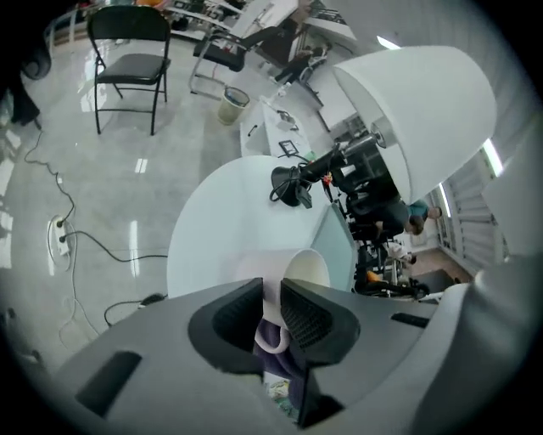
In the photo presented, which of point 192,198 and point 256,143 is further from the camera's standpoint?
point 256,143

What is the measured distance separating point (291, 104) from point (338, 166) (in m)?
3.46

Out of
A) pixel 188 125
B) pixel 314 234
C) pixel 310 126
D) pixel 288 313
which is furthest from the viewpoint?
pixel 310 126

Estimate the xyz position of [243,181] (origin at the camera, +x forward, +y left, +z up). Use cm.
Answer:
(21.0, 4.7, 6.0)

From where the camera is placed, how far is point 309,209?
0.31 metres

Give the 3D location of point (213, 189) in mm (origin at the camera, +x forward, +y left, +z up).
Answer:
(171, 83, 38)

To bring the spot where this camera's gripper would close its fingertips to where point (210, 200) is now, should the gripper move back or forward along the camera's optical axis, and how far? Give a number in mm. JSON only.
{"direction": "forward", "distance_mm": 55}

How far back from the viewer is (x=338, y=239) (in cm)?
38.6

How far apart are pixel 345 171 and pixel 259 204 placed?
1.48 m

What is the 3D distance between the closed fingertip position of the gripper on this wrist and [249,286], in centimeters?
3.1

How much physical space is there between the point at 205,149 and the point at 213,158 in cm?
9.3

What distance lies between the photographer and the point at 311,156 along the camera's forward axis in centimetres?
80.7

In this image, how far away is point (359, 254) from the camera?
1386 millimetres

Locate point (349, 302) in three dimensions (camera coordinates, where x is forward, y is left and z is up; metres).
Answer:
(0.058, -0.044, -0.048)

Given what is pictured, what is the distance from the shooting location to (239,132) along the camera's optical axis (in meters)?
1.10

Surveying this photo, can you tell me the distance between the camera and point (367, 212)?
1398 mm

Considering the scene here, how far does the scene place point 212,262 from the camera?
14.5cm

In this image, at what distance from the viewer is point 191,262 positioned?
129 mm

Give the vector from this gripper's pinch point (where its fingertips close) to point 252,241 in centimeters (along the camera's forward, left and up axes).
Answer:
(8.0, 3.7, 1.6)

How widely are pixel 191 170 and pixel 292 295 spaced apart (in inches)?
36.90

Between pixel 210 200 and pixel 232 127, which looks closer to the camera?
pixel 210 200

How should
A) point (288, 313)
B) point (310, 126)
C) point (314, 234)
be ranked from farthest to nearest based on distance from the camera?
1. point (310, 126)
2. point (314, 234)
3. point (288, 313)

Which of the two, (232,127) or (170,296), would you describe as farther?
(232,127)

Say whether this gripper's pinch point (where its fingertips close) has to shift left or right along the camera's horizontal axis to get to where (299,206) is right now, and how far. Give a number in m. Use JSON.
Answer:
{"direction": "right", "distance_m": 0.057}

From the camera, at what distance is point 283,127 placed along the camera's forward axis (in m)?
0.79

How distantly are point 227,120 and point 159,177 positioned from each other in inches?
31.16

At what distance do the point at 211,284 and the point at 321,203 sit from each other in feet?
1.12
